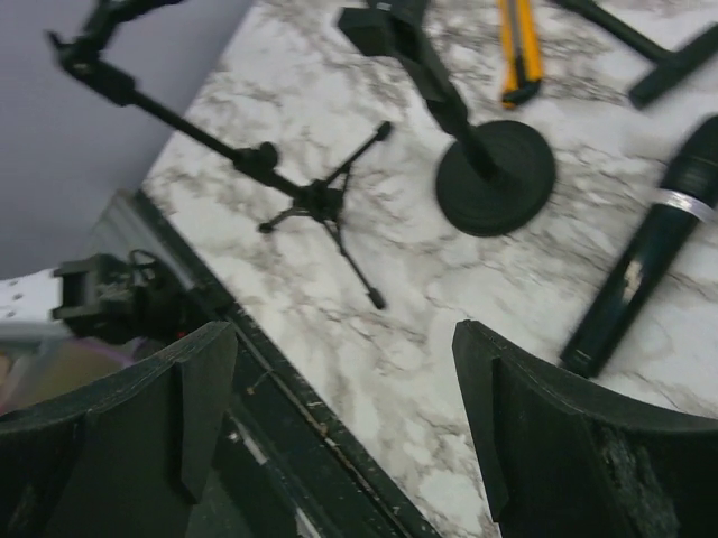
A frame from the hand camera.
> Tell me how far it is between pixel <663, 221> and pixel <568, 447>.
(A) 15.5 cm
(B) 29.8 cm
(B) 29.8 cm
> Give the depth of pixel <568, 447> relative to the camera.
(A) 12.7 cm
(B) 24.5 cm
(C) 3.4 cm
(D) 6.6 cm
(D) 6.6 cm
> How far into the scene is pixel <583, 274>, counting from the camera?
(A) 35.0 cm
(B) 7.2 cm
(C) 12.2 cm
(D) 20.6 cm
(A) 35.0 cm
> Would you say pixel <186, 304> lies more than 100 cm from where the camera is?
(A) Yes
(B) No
(B) No
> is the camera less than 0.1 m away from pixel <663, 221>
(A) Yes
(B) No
(B) No
